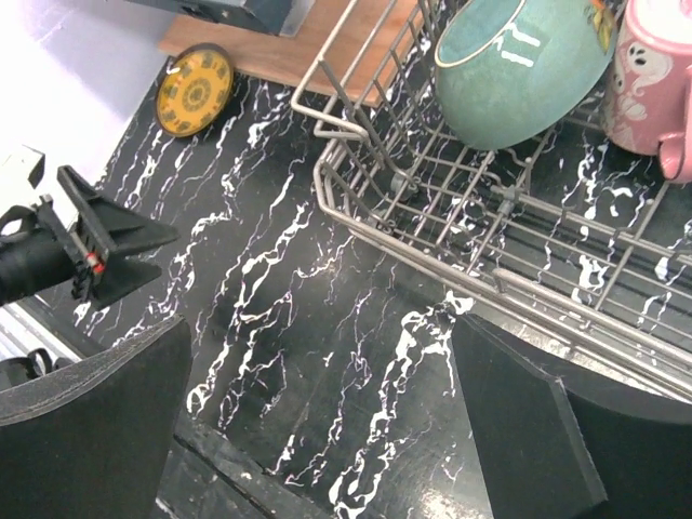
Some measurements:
**Question:** To move the teal bowl at <524, 49> farther from the middle of the picture, which way would it have to go, right or left?
**Answer:** right

**Question:** If the gripper is at the image centre, which way, right or left, must it move in the image to get away from the dish rack at <454, 194>?
**Answer:** left

